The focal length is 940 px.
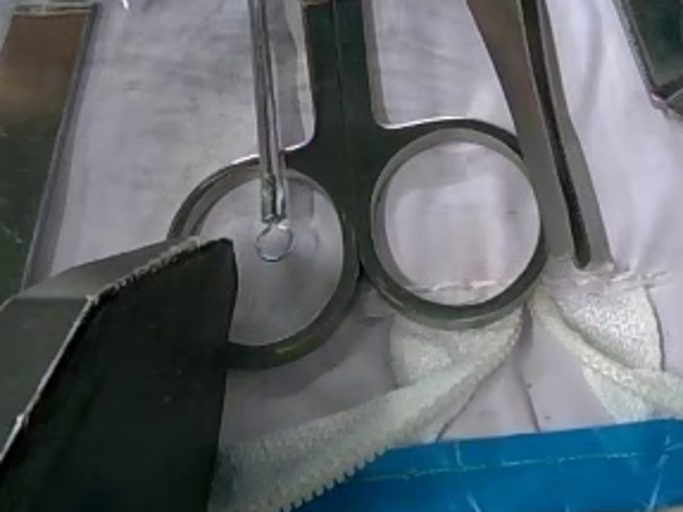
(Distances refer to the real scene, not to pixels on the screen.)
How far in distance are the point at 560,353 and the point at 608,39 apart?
4.4 cm

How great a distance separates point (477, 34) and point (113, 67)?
0.048 m

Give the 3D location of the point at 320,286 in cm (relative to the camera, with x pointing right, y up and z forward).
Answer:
(-0.2, -0.3, 10.6)

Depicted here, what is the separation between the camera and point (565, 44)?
11.5 cm

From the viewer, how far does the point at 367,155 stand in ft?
0.368

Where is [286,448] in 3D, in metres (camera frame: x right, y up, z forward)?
(-0.005, -0.019, 0.097)

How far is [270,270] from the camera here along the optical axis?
10.8 centimetres

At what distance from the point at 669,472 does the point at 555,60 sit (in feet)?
0.169

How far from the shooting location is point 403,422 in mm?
95

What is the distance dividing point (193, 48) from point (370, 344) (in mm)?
49

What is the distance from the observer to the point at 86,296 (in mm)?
76

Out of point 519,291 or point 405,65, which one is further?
point 405,65

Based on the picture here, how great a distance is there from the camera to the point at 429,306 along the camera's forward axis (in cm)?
10.1

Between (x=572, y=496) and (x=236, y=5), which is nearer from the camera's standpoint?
(x=572, y=496)

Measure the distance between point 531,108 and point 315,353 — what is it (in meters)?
0.039

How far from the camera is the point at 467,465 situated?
0.095m

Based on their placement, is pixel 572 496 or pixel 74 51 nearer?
pixel 572 496

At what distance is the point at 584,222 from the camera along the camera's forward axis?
10.2 centimetres

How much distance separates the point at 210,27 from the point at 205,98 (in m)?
0.012

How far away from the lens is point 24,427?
0.064m

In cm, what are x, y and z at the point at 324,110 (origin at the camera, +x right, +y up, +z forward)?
(-0.2, 1.8, 11.6)
